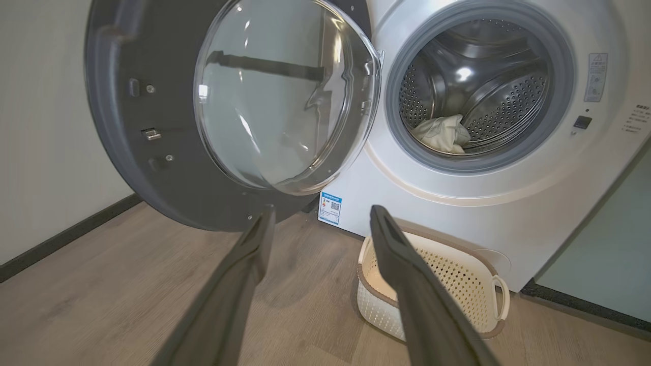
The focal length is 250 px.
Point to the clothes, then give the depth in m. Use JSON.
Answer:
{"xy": [442, 134], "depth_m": 0.665}

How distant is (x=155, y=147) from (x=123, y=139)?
30mm

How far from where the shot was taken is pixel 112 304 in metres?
0.57

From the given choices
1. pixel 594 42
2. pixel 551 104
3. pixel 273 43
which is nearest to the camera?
pixel 273 43

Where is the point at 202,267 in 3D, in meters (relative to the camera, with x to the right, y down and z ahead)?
(-0.336, 0.248, 0.676)

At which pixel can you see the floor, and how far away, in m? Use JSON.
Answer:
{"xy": [102, 295], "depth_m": 0.590}

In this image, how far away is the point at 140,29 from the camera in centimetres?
21.5

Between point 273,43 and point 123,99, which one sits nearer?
point 123,99

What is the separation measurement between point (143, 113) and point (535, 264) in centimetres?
80.4

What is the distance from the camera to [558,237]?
0.53m

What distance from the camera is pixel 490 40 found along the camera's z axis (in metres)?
0.47

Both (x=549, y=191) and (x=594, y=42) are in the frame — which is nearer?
(x=594, y=42)

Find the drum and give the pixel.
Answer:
[488, 76]

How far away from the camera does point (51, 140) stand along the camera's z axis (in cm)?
60.4

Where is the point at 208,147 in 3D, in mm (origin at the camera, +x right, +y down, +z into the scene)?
(-146, -36, 310)

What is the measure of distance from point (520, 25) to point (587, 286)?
1.964ft

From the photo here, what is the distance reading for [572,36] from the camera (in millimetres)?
382

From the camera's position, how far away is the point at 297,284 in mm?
653

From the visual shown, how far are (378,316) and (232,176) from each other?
41.9cm

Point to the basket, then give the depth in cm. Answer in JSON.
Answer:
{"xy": [457, 276], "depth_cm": 62.3}

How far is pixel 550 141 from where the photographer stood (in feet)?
1.54

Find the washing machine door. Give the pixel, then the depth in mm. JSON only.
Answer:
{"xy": [153, 168], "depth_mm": 274}
